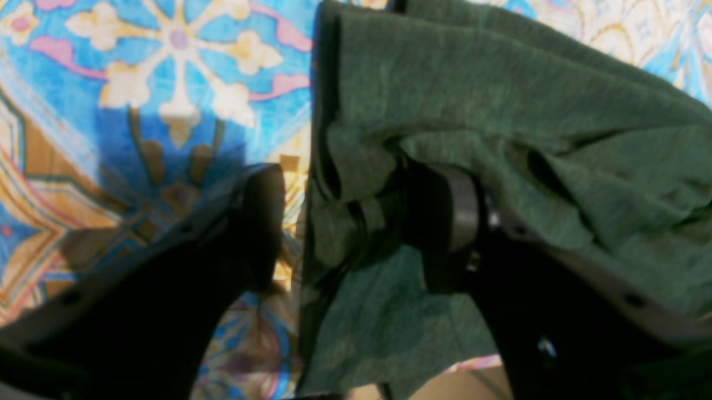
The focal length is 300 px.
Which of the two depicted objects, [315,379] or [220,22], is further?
[315,379]

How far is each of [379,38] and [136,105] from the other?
84mm

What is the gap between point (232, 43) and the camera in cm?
10.0

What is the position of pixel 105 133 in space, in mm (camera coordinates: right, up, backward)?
(-81, 21, -98)

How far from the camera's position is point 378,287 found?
0.137m

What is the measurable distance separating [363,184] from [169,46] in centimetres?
7.6

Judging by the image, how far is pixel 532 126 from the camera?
0.141 metres

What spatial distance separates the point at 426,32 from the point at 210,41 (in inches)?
2.93

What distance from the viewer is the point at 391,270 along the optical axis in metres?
0.137

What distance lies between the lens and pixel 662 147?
0.166m

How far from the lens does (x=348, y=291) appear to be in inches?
5.18

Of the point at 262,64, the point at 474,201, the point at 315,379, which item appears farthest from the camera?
the point at 315,379

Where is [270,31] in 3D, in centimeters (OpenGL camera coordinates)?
(-2.9, 5.6, -10.2)

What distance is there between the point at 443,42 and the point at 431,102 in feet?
0.072

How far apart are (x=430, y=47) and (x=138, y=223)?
0.405ft

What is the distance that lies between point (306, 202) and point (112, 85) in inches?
2.79

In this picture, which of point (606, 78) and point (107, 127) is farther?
point (606, 78)

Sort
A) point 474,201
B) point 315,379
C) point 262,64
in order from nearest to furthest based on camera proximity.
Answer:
point 474,201 < point 262,64 < point 315,379

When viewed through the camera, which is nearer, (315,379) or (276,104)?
(276,104)

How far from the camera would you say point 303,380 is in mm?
138

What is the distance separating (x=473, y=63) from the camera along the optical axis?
0.119 m

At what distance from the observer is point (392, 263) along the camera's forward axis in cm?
13.6

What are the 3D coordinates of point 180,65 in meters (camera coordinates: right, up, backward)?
(-0.056, 0.043, -0.098)
